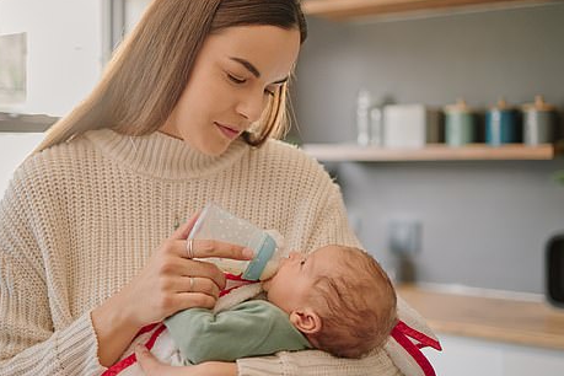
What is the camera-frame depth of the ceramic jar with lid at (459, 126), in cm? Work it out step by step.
Opposite edges: (459, 100), (460, 146)
Actual span across the view ~ 18.1 cm
Apparent span = sqrt((460 - 459)**2 + (146 - 100)**2) = 46 px
Focal length ~ 780 px
Distance from the camera = focal length * actual span / apparent span = 780 * 18.1 / 46 = 306.9 cm
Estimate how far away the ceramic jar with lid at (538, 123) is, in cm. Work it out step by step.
Opposite edges: (537, 95), (538, 145)
Actual span across the view ~ 18.7 cm
Apparent span = sqrt((538 - 537)**2 + (145 - 95)**2) = 50 px
Distance from the camera = focal length * actual span / apparent span = 780 * 18.7 / 50 = 291.7 cm
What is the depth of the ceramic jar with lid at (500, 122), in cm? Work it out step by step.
Opposite edges: (503, 99), (503, 144)
Actual span across the view ~ 17.4 cm
Apparent span = 144 - 99 = 45 px
Distance from the camera = focal length * actual span / apparent span = 780 * 17.4 / 45 = 301.6 cm
